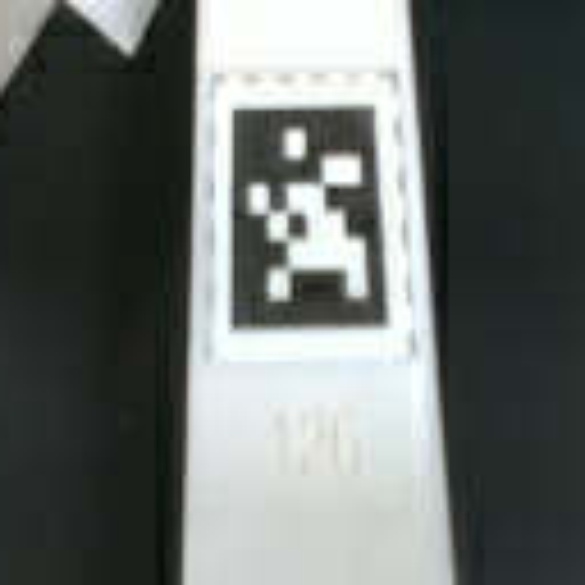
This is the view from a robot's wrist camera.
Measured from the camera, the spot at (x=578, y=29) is 0.156 m away.
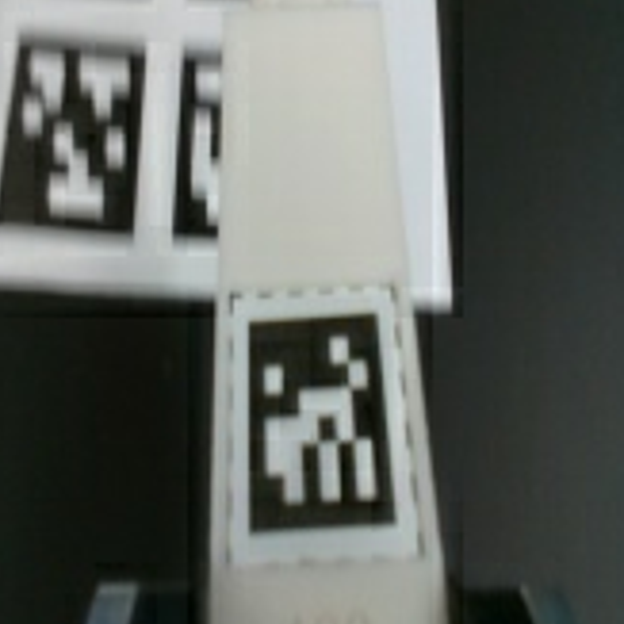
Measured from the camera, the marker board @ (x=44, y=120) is 0.212 m away.
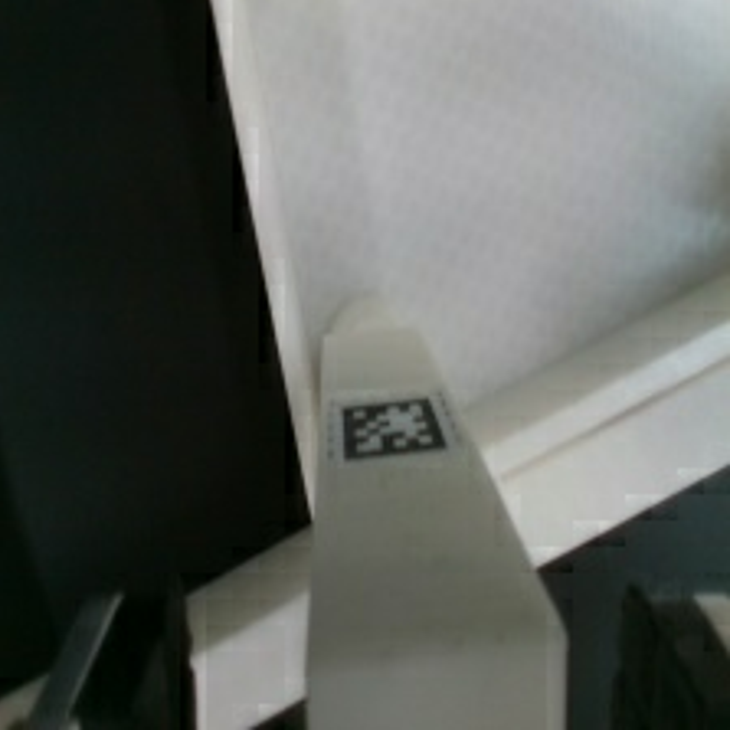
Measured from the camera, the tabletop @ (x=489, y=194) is 0.180 m away.
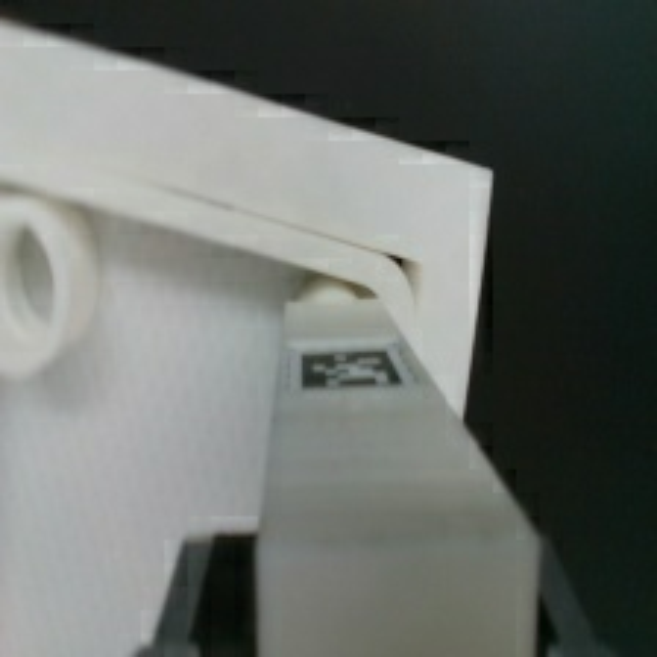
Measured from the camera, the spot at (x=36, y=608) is 0.184 m away.
